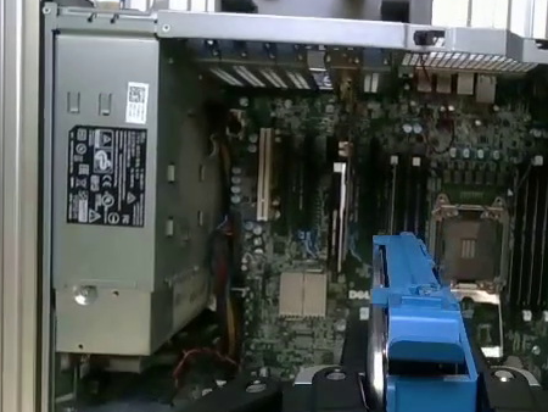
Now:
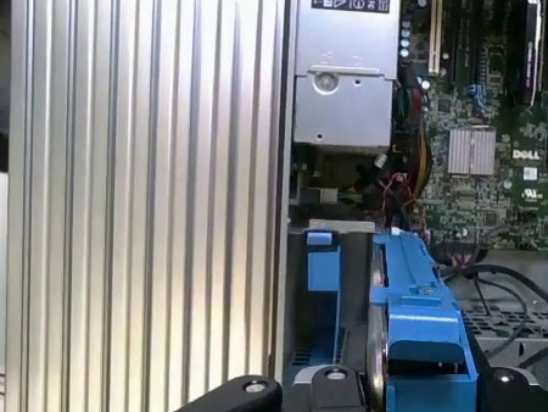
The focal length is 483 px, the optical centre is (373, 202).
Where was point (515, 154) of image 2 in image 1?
[351, 294]
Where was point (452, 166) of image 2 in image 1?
[283, 308]
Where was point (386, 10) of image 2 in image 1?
[141, 224]
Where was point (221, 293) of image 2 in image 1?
out of view
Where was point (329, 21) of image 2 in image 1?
[84, 235]
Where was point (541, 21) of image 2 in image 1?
[345, 189]
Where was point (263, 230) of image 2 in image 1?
hidden
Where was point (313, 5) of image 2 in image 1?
[68, 220]
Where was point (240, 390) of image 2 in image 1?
on the gripper
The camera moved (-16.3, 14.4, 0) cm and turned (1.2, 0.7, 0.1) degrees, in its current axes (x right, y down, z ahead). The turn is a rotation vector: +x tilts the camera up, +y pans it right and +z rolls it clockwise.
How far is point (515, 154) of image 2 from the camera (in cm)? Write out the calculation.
Match in image 1: (351, 294)
Lens distortion: small
Without the rotation = (351, 294) rotated by (-1.2, -0.7, -0.1) degrees = (345, 305)
Disparity in x = 345 - 515 = -170 px
Pixels from centre = 345 - 373 = -28 px
Depth = (focal length * move right - pixels from centre * move ahead) / disparity = (483 * (-16.3) - (-28) * 0) / (-170) = (-7872.9 - 0) / (-170) = -7872.9 / (-170) = 46.3 cm
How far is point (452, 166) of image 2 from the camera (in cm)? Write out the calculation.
Match in image 1: (283, 308)
Lens distortion: small
Without the rotation = (283, 308) rotated by (-1.2, -0.7, -0.1) degrees = (277, 319)
Disparity in x = 277 - 452 = -175 px
Pixels from centre = 277 - 373 = -96 px
Depth = (focal length * move right - pixels from centre * move ahead) / disparity = (483 * (-16.3) - (-96) * 0) / (-175) = (-7872.9 - 0) / (-175) = -7872.9 / (-175) = 45.0 cm
